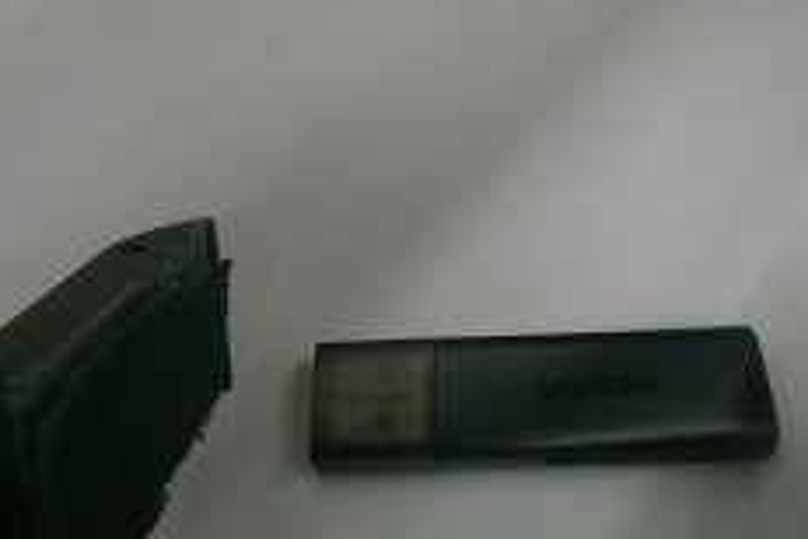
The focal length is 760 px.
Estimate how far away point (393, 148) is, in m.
0.13
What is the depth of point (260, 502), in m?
0.10
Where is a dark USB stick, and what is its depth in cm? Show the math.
Pixel: (543, 397)
Opposite edges: (311, 406), (769, 392)
Apparent size = sqrt((769 - 311)^2 + (406 - 392)^2) = 458 px
Physical size: about 6.1 cm
Depth = focal length * physical size / apparent size = 760 * 6.1 / 458 = 10.1 cm
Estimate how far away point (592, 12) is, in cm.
15.3
